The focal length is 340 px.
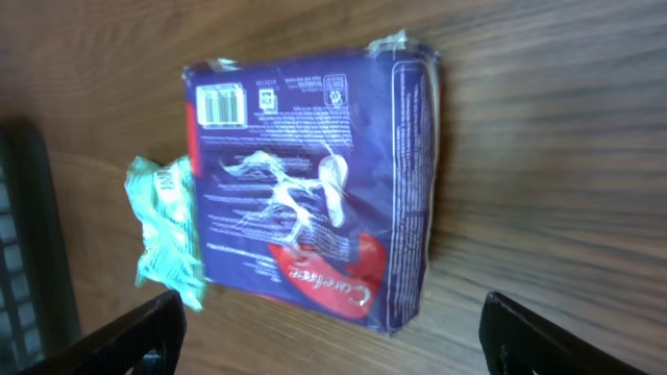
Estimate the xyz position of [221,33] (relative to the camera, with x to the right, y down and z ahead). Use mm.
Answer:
(-75, -105, 232)

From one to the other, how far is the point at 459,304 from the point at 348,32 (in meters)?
0.160

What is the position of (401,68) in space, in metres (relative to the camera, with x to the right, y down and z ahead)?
(0.026, -0.043, 0.123)

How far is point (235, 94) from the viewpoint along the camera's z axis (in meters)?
0.158

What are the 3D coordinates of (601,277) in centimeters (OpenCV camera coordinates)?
(11.9, 4.0, 14.7)

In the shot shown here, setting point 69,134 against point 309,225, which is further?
point 69,134

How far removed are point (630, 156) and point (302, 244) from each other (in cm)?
13.9

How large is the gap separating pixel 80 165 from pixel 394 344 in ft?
1.242

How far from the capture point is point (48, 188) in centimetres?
41.7

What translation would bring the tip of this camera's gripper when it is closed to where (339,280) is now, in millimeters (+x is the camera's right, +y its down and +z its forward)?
(4, 7, 53)

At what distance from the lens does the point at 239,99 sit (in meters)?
0.157

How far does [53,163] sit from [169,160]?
0.768 ft

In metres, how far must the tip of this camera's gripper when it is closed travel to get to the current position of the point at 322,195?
0.058

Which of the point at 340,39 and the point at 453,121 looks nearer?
the point at 453,121

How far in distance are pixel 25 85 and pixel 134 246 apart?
0.258 meters

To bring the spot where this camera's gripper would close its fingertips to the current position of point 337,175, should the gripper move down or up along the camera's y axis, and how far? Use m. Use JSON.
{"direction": "up", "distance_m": 0.039}

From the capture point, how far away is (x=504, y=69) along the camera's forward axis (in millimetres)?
151

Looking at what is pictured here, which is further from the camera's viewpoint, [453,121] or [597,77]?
[453,121]

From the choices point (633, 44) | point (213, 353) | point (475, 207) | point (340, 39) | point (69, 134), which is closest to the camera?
point (633, 44)

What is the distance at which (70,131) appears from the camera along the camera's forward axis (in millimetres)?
372

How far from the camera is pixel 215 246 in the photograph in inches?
7.24

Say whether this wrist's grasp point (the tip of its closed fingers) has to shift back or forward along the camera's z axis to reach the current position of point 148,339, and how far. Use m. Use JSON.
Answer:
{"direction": "back", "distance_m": 0.017}

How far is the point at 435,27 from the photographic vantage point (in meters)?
0.162

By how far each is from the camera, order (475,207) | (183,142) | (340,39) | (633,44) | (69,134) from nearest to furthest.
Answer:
1. (633,44)
2. (475,207)
3. (340,39)
4. (183,142)
5. (69,134)

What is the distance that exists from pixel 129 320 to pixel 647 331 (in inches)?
7.62

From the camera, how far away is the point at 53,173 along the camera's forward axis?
415mm

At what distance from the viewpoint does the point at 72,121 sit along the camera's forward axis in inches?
14.36
